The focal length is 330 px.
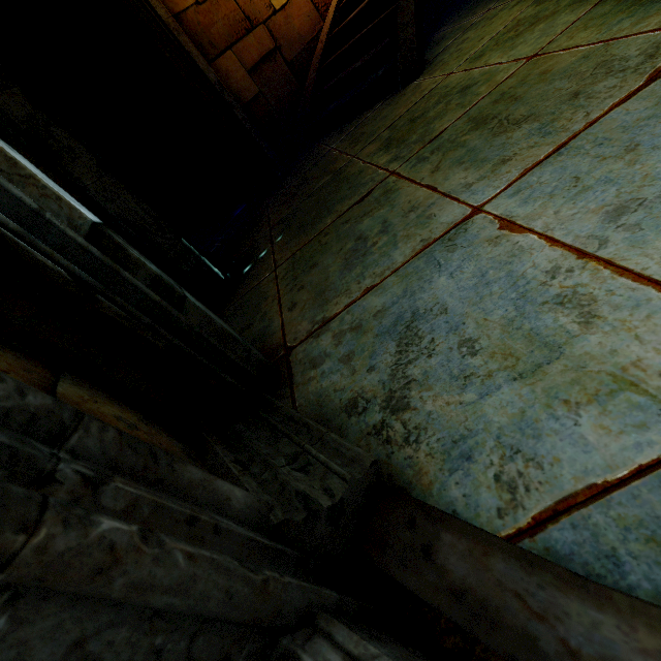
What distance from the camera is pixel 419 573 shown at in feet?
2.33

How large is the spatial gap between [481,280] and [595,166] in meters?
0.59

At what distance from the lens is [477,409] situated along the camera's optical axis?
896mm

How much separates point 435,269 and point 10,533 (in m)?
1.38

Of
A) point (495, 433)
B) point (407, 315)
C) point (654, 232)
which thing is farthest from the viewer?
point (407, 315)

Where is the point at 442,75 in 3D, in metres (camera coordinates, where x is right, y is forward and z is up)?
(1.09, 3.21, 2.47)

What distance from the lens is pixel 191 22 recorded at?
4.61 meters

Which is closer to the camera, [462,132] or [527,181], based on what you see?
[527,181]

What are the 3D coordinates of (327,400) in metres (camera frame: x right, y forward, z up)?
(-0.01, 1.28, -0.27)

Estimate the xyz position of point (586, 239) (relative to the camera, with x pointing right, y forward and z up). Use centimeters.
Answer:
(79, 103, 28)

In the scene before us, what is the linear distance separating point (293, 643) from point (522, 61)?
3.18 m

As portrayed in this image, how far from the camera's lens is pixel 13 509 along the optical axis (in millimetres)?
336

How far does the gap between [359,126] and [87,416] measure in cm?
445

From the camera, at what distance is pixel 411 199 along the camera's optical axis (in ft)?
6.33

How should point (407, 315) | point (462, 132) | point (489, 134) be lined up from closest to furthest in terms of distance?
point (407, 315), point (489, 134), point (462, 132)

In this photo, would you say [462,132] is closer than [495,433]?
No

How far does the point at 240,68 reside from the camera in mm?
5090

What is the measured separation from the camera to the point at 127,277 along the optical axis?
1.15 m

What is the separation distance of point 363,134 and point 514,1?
6.22ft

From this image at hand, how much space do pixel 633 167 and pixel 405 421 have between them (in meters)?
1.13

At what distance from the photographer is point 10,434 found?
429 mm

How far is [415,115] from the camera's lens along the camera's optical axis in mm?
2932

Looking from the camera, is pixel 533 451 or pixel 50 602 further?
pixel 533 451
